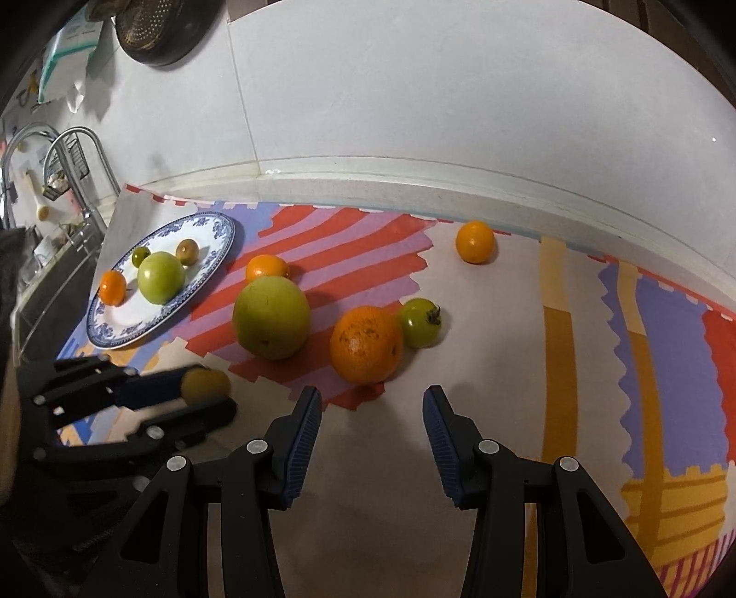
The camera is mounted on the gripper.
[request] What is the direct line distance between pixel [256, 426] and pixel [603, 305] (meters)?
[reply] Looks like 0.275 meters.
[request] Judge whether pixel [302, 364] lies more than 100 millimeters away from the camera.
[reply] yes
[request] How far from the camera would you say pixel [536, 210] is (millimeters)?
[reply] Roughly 202 millimeters.
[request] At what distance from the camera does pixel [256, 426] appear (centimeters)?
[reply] 14.6 centimeters from the camera.
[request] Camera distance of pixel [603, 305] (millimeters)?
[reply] It's roughly 181 millimeters from the lens.
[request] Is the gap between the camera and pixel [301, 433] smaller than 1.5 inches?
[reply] no
